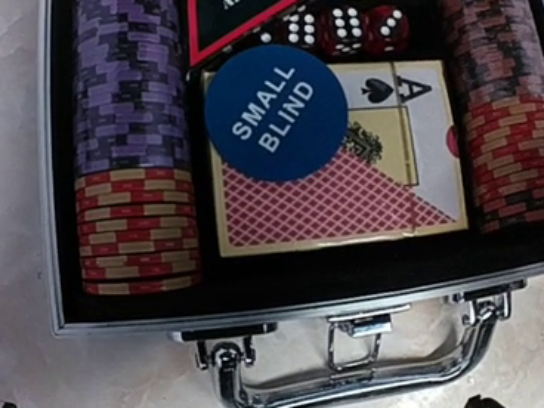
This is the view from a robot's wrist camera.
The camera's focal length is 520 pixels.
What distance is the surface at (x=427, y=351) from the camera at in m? Maybe 0.199 metres.
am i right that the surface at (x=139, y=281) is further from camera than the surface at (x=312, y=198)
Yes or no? no
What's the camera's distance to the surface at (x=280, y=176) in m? Roughly 0.172 metres.
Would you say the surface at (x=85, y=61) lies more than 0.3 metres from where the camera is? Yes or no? no
